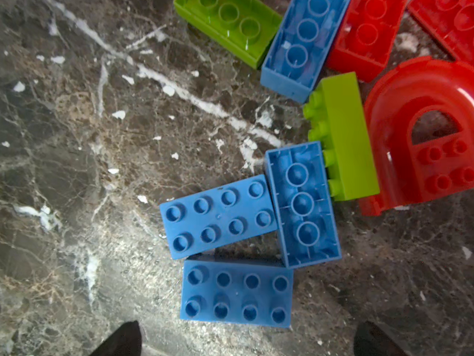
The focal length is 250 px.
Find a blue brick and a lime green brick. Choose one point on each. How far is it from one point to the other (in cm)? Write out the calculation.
Blue brick: at (300, 47), depth: about 14.5 cm
Lime green brick: at (210, 2), depth: about 15.8 cm
Gap across the image: about 6.5 cm
Depth gap = 15.8 - 14.5 = 1.3 cm
Straight-line distance = sqrt(gap across the image^2 + depth gap^2) = sqrt(6.5^2 + 1.3^2) = 6.6 cm
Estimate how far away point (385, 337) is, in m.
0.079
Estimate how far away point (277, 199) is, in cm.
14.6
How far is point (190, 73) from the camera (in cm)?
16.6
